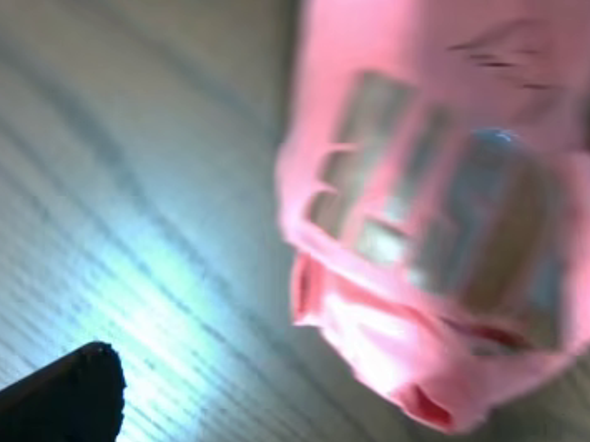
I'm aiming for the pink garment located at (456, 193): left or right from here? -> right
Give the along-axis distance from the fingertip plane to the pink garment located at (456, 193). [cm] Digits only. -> 10
